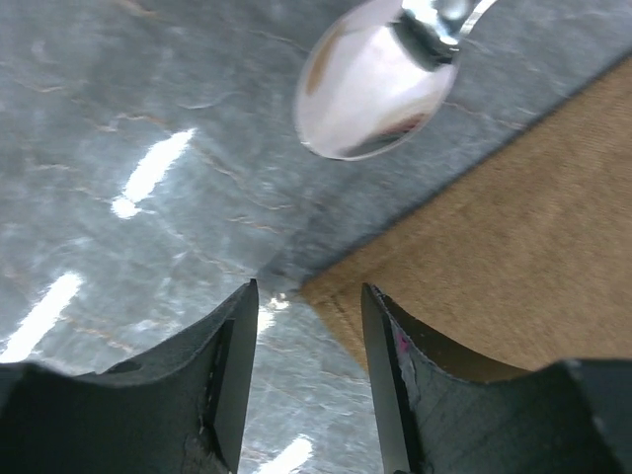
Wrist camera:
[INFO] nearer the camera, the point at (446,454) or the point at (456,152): The point at (446,454)
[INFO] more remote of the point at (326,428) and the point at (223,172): The point at (326,428)
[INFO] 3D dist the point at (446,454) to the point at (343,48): 3.9 inches
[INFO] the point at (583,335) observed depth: 6.5 inches
